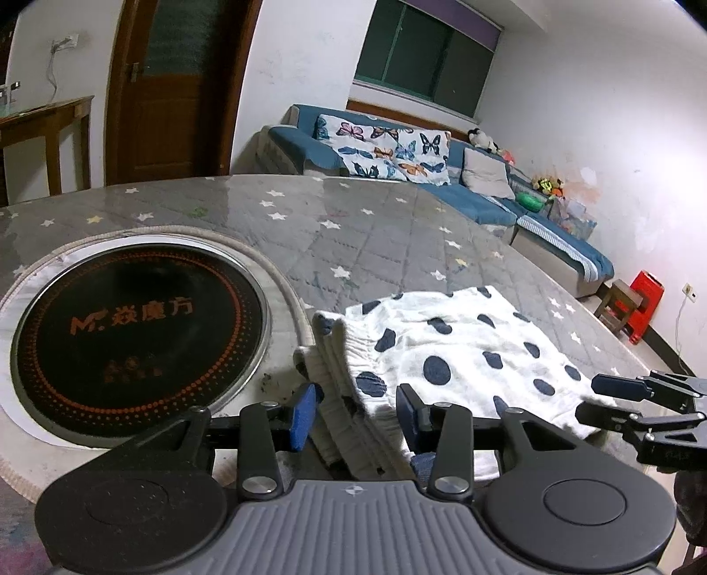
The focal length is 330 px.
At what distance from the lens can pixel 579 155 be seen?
230.1 cm

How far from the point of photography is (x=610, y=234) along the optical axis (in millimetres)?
2223

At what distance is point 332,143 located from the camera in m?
1.90

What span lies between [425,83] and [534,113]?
118.5 centimetres

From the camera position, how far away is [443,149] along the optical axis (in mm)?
2355

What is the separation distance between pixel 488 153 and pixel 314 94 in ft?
5.84

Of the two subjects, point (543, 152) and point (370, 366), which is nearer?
point (370, 366)

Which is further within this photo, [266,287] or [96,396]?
[266,287]

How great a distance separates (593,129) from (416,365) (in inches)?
131.31

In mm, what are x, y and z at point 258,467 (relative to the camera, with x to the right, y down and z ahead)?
(-22, 35, 67)

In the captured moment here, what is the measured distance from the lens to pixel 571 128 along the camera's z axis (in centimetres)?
227.8

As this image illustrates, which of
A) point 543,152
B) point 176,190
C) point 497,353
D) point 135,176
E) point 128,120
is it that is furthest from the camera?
point 543,152

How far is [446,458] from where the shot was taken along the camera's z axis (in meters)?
0.07

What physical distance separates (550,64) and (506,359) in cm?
374.0

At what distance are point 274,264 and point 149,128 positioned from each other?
2201 mm

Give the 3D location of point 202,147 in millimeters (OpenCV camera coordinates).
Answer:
(-1090, -1162, 1939)

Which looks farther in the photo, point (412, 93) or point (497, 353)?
point (412, 93)

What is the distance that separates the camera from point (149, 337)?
0.701ft

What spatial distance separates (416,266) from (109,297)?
34.0 cm

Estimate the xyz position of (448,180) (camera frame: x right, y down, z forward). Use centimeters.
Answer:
(75.2, -107.0, 245.3)

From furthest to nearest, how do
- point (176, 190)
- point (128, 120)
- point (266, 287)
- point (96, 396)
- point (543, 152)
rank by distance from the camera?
point (543, 152) → point (128, 120) → point (176, 190) → point (266, 287) → point (96, 396)

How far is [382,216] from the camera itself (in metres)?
0.51

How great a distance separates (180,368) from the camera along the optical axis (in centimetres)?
20.3
